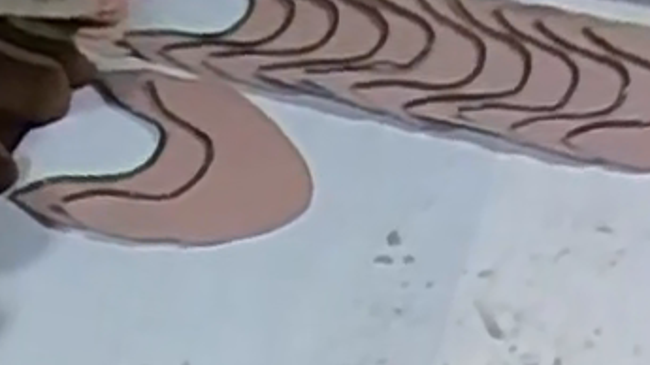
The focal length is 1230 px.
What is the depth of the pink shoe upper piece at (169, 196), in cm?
94.1
